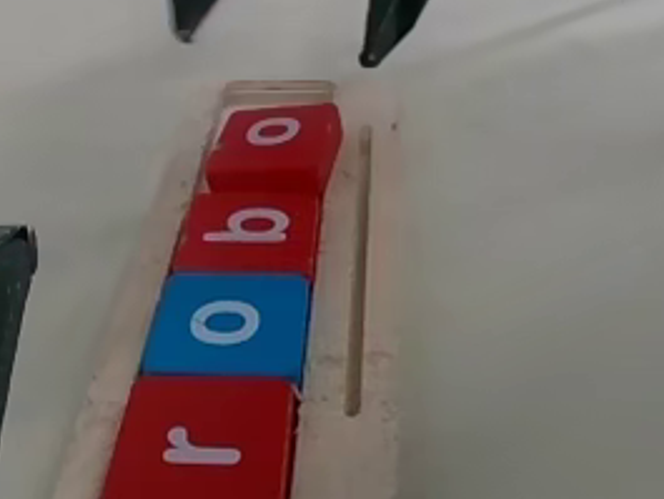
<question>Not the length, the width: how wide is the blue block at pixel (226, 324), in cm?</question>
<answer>I'd put it at 3.3cm.</answer>
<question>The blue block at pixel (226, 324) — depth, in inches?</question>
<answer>Approximately 8.3in.</answer>
